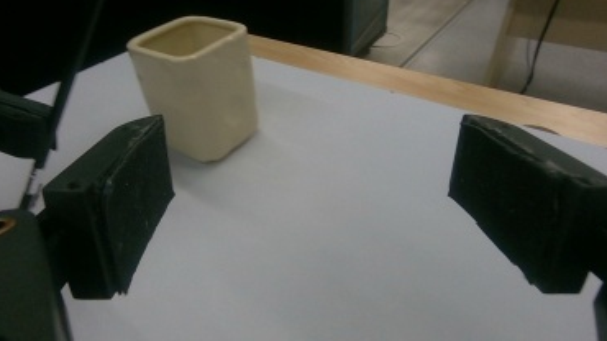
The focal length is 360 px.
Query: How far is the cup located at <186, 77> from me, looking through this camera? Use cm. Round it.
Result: It's 27 cm away.
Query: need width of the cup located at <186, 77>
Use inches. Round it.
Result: I'd say 4 in.
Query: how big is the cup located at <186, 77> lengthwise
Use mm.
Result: That's around 136 mm.
